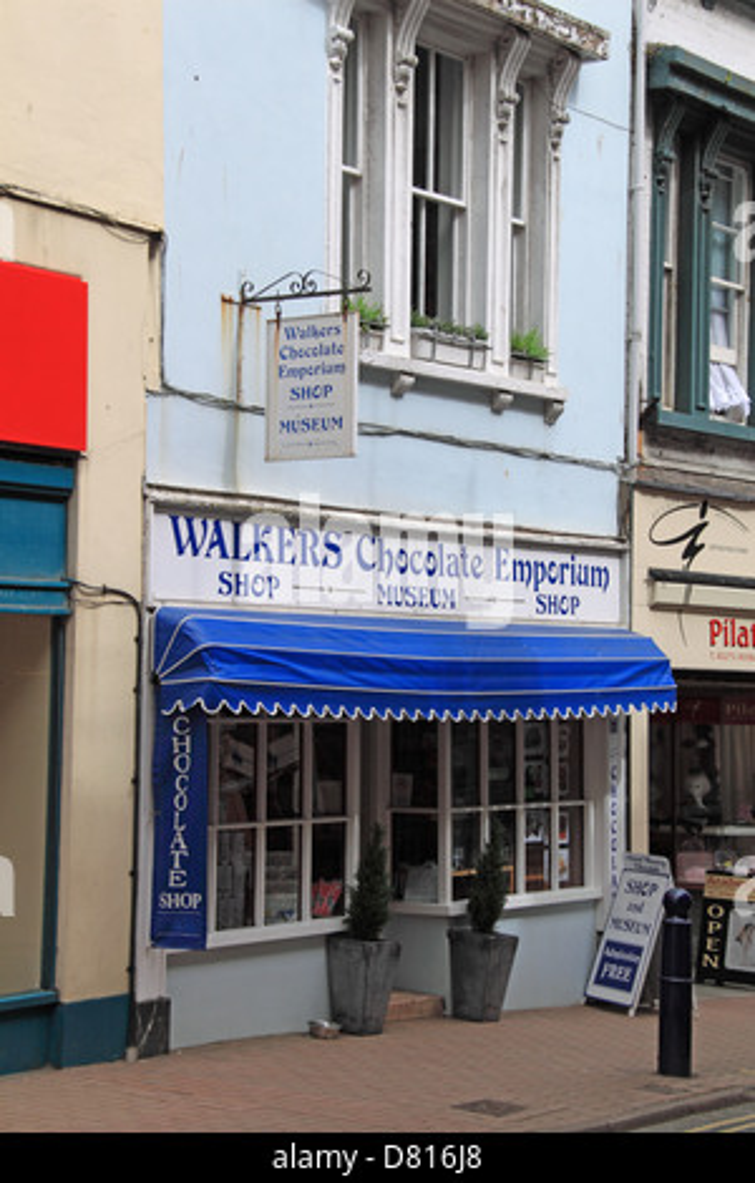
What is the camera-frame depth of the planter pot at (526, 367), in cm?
1479.7
